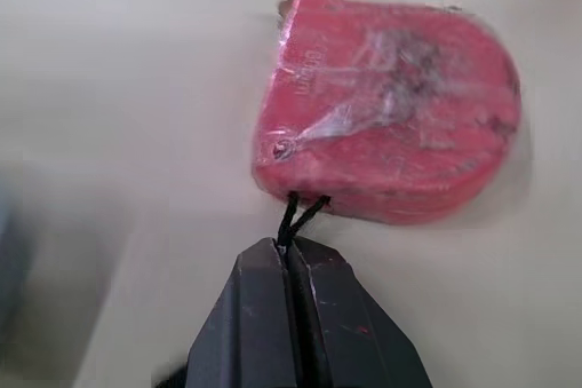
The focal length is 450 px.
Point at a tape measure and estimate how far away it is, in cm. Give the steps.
Pixel: (385, 112)
Edges: (267, 90), (515, 133)
Span in the image = √((515 − 267)² + (133 − 90)²) = 252 px
True span ≈ 5.3 cm
Depth = focal length × true span / span in the image = 450 × 5.3 / 252 = 9.5 cm
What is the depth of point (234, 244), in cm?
9.9
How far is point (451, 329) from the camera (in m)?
0.088
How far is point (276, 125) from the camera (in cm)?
9.6
